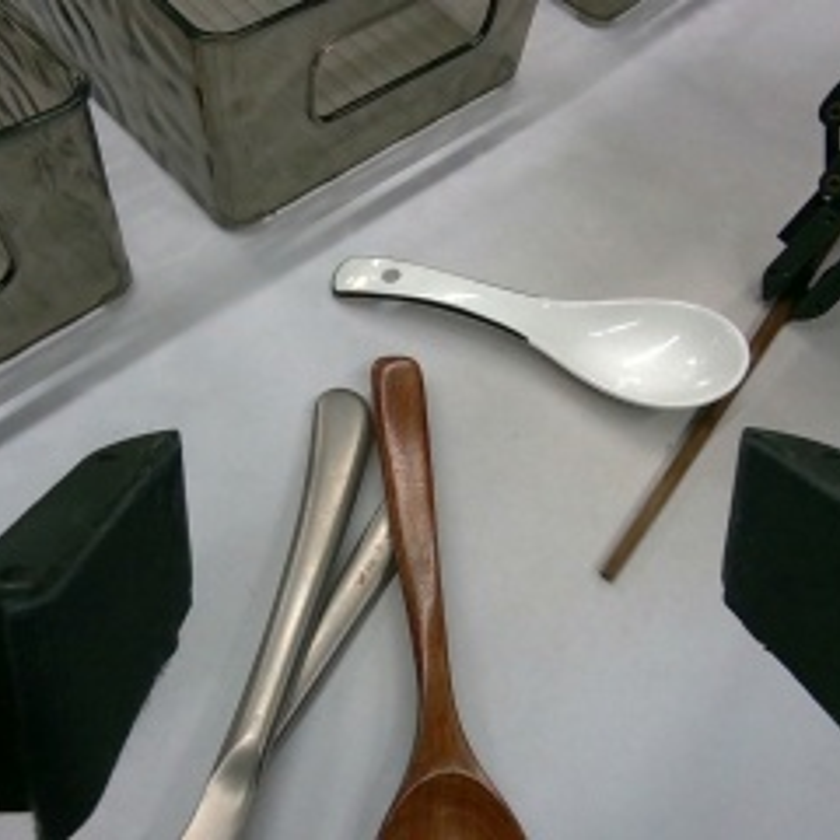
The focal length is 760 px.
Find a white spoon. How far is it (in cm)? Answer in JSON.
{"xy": [659, 351], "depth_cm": 24.5}
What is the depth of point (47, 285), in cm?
22.0
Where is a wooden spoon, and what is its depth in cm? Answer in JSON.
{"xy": [446, 803], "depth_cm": 18.1}
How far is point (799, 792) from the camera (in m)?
0.201
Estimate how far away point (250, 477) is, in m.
0.225
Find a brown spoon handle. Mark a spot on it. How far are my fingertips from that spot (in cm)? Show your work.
Where the fingertips would meet: at (463, 471), depth: about 11.4 cm
Brown spoon handle: at (400, 425), depth: about 22.6 cm
Forward = object depth - fingertip depth = 22.6 - 11.4 = 11.2 cm
Right of the fingertips: about -0.9 cm
Down from the fingertips: about -0.6 cm
Total distance = sqrt(forward^2 + right^2 + down^2) = sqrt(11.2^2 + (-0.9)^2 + (-0.6)^2) = 11.3 cm
